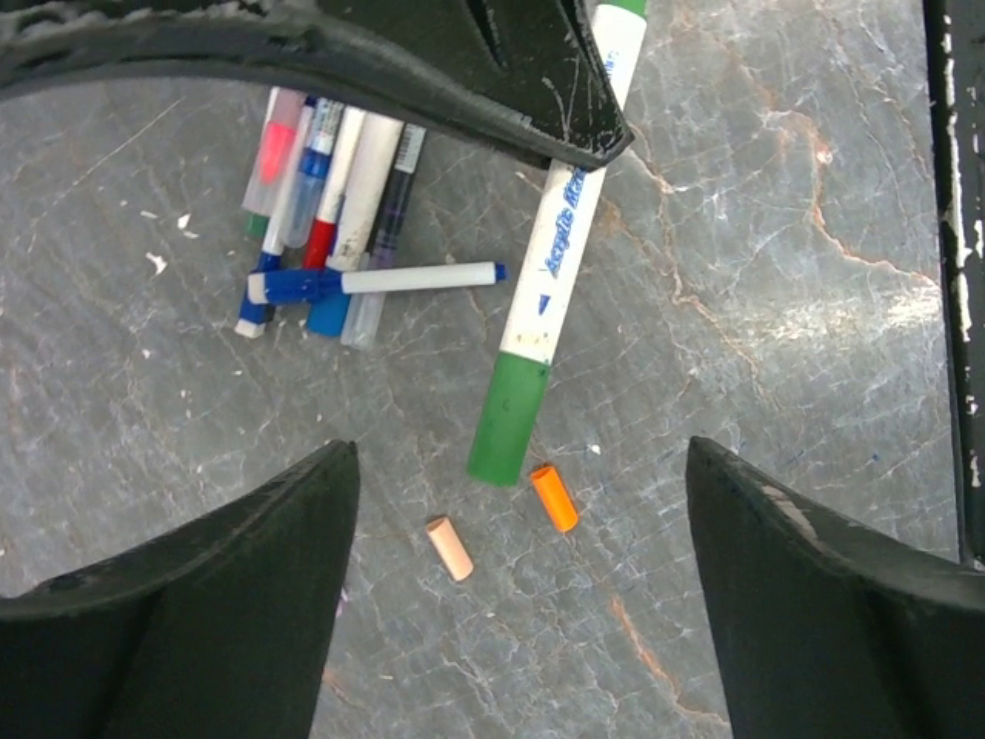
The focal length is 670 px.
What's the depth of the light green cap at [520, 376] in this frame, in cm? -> 15.1
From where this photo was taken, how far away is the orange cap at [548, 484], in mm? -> 314
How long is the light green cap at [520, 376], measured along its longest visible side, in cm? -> 2.9
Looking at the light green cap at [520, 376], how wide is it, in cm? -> 1.2
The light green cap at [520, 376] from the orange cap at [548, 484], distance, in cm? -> 17.2
